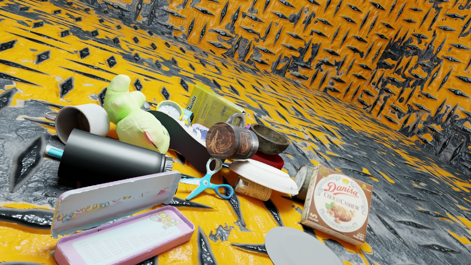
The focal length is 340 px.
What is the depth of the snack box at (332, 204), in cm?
79.1
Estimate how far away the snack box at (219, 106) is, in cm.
103.3
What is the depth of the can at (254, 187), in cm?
78.5
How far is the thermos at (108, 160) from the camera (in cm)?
60.7
